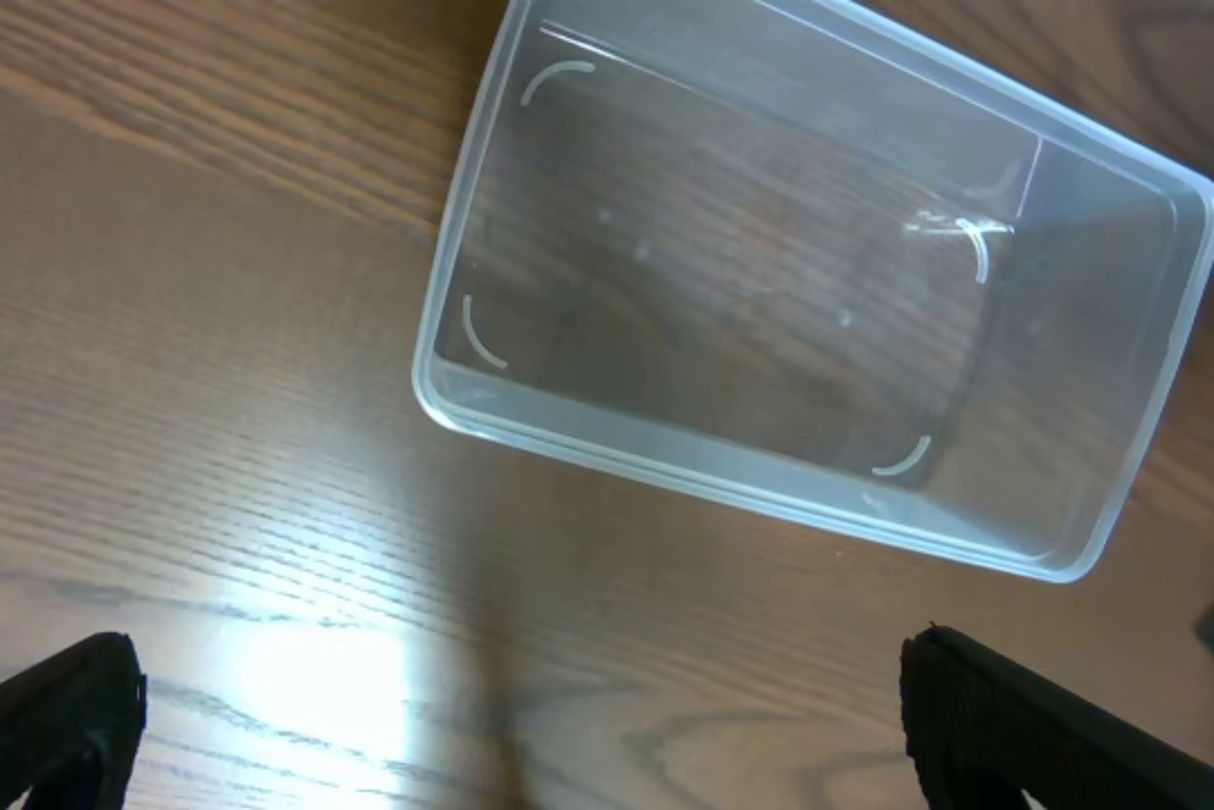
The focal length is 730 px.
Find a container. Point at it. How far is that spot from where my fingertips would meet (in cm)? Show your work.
Where the fingertips would meet: pixel (546, 665), depth ≈ 9.5 cm
Container: pixel (821, 273), depth ≈ 38.5 cm
Ahead = object depth − fingertip depth = 38.5 − 9.5 = 29.0 cm
Right of the fingertips ≈ 14.2 cm
Down from the fingertips ≈ -10.4 cm
Straight-line distance = √(ahead² + right² + down²) = √(29.0² + 14.2² + (-10.4)²) = 33.9 cm
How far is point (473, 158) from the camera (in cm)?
33.5
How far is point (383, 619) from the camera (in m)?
0.361
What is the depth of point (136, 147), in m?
0.305
